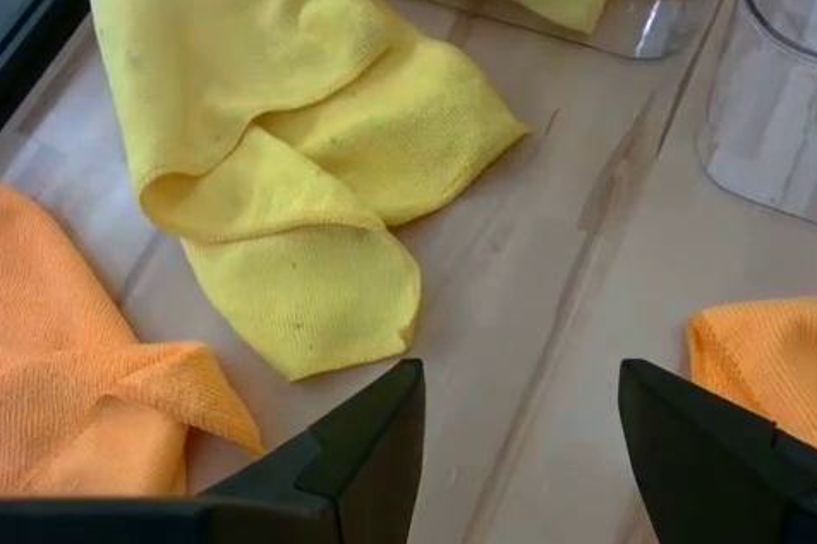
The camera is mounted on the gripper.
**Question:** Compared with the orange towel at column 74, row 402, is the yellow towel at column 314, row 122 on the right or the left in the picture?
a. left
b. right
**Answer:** b

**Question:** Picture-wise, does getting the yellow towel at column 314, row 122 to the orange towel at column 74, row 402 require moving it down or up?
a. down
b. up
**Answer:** a

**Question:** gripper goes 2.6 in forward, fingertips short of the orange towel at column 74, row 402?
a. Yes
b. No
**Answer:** a

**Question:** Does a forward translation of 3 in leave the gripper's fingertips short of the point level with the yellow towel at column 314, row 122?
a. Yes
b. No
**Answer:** a

